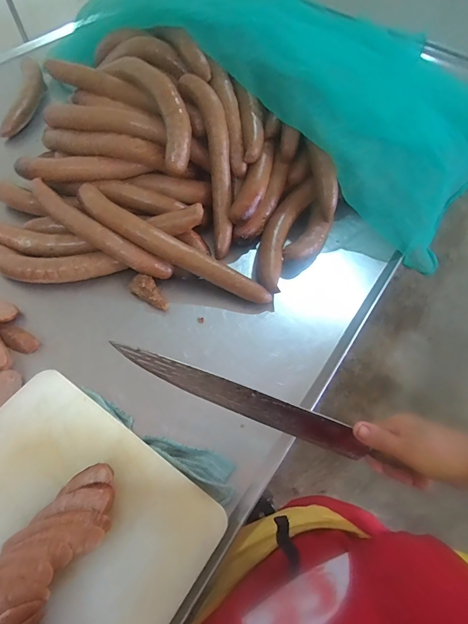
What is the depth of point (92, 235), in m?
0.520
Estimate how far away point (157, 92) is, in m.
0.528
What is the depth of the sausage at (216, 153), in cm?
56.9
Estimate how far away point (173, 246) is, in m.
0.509
